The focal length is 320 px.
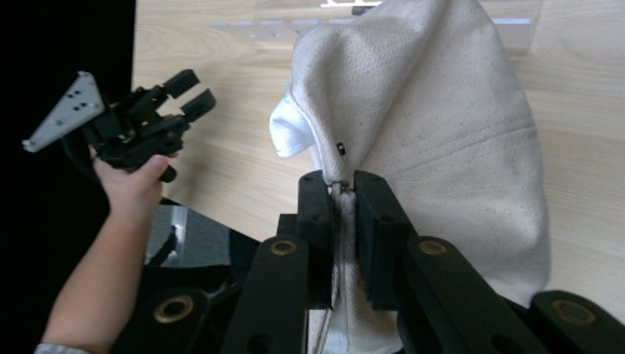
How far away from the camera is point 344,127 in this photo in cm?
14.0

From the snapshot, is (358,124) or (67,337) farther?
(67,337)

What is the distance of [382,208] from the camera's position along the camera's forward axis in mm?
86

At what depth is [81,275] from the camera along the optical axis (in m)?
0.405

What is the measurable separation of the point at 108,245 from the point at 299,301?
1.404 ft

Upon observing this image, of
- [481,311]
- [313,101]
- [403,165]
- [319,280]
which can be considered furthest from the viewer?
[403,165]

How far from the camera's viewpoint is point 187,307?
6.0 cm

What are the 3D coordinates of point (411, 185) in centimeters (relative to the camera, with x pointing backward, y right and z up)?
(-16.5, 5.2, -0.4)

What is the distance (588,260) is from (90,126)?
45.1 centimetres

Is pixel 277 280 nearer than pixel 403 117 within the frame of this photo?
Yes

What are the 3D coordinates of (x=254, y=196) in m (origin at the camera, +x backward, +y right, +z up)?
(-0.417, -0.074, -0.025)

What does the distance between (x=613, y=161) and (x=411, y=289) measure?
246 mm

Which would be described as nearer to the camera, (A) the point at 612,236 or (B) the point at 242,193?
(A) the point at 612,236

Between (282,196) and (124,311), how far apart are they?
10.40 inches

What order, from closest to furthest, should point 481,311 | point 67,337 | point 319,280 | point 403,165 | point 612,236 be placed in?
point 481,311
point 319,280
point 403,165
point 612,236
point 67,337

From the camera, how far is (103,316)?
405mm

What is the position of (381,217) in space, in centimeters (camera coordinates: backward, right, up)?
(-8.2, 1.8, -1.0)

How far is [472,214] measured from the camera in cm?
16.4

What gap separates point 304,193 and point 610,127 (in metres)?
0.251

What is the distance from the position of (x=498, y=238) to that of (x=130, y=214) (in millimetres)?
389

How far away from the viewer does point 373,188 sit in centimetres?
9.9

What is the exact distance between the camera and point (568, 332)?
5.4 cm

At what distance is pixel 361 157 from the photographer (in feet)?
0.492
